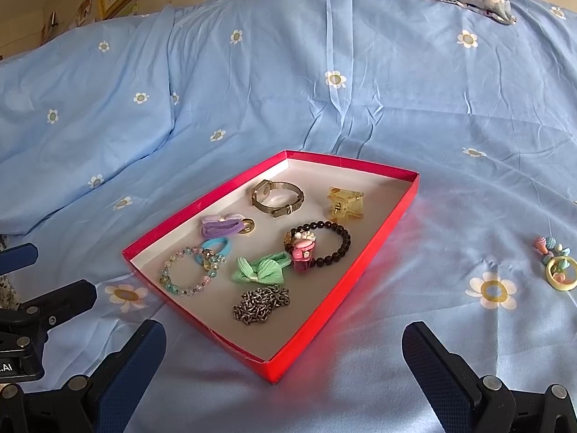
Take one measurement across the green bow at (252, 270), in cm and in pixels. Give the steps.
Physical size ≈ 3.8 cm
Opposite edges: (236, 270), (281, 272)
Apparent size = √((281 - 236)² + (272 - 270)²) = 45 px
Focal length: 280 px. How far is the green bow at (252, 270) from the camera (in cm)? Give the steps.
Distance from the camera = focal length × physical size / apparent size = 280 × 3.8 / 45 = 23.6 cm
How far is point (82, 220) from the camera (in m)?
0.48
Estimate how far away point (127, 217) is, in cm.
43.7
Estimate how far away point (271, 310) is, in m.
0.21
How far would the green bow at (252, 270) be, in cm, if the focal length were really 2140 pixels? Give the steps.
Distance from the camera = focal length × physical size / apparent size = 2140 × 3.8 / 45 = 180.7 cm
